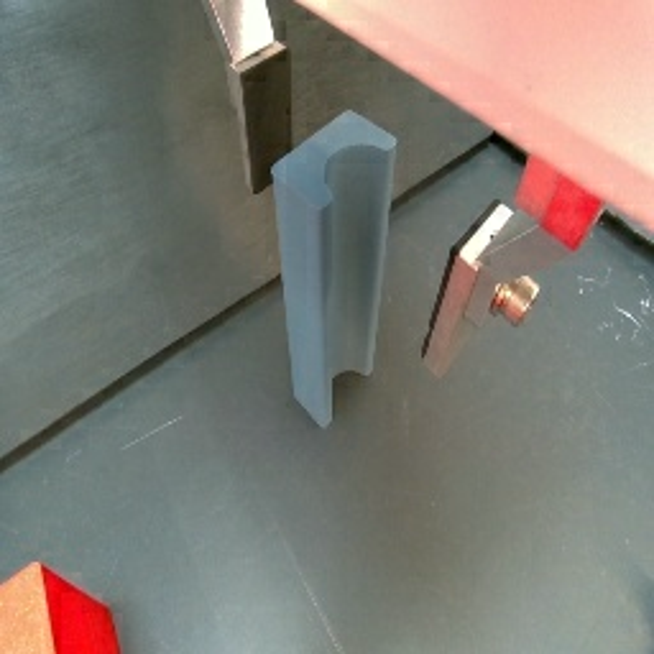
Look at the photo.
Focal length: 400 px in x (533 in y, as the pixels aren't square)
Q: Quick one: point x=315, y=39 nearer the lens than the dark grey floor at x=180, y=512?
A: no
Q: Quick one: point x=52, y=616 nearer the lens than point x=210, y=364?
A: yes
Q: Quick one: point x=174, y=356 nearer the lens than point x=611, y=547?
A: no
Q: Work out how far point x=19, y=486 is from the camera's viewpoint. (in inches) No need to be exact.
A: 7
